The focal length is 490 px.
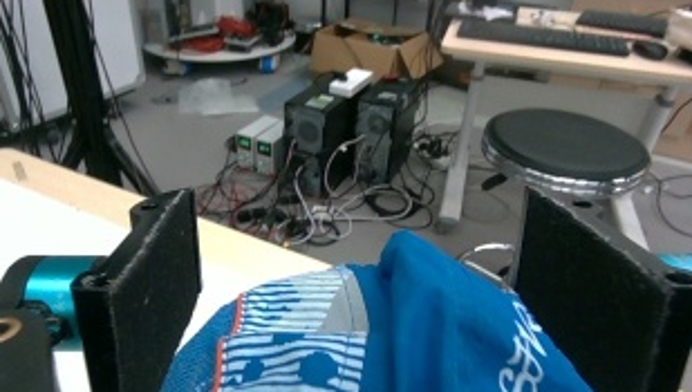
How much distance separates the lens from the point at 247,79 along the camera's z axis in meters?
2.934

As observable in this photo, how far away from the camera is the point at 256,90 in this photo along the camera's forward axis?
109.29 inches

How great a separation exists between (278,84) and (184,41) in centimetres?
63.3

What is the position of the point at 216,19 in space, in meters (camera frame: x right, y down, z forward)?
(-0.810, -1.100, 2.976)

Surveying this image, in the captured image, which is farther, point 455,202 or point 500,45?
point 455,202

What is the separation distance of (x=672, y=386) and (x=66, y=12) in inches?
60.83

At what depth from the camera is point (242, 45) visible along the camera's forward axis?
289.6 centimetres

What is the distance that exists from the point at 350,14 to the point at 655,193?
216.7cm

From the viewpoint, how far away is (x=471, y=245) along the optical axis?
5.481ft

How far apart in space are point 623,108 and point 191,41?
2.291 m

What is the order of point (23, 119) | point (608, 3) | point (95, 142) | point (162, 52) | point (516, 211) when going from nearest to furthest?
point (23, 119), point (95, 142), point (516, 211), point (608, 3), point (162, 52)

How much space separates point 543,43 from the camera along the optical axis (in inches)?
53.25

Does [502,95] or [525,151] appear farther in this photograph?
[502,95]

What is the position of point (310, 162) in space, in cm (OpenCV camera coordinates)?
(-13.4, -12.2, 177.7)

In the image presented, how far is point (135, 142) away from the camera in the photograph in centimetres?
218.6

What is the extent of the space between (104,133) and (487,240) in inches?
51.71

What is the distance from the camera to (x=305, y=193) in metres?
1.851

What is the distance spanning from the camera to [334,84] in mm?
1774

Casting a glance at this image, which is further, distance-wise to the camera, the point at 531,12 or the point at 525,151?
the point at 531,12

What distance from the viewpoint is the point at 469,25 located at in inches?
58.27

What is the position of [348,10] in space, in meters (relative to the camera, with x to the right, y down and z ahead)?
(0.009, -1.269, 3.342)

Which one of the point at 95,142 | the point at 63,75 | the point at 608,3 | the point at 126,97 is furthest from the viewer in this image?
the point at 126,97

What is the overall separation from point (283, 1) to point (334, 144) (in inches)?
78.58
